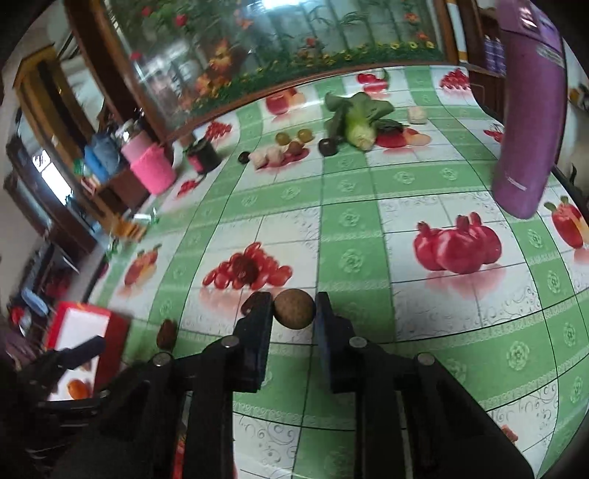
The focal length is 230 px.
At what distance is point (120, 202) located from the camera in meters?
1.659

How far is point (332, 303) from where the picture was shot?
0.162 m

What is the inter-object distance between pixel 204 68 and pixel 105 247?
275.0cm

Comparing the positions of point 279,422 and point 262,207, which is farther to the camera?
point 262,207

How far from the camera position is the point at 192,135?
0.365m

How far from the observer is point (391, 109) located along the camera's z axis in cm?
28.3

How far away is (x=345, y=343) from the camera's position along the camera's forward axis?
7.6 centimetres

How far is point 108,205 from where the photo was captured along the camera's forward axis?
1557 mm

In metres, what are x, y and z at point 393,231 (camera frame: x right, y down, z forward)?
(0.089, -0.010, 0.185)

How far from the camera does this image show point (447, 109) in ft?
0.989

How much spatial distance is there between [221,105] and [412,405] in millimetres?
1376

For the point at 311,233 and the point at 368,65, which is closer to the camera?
the point at 311,233

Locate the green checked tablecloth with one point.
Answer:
(368, 184)

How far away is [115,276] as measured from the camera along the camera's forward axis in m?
0.304

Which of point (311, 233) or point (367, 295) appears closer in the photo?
point (367, 295)

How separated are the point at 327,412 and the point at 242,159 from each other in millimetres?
373

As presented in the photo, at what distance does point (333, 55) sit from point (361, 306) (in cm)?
121.8

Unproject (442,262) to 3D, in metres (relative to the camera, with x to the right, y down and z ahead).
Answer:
(0.119, 0.015, 0.150)
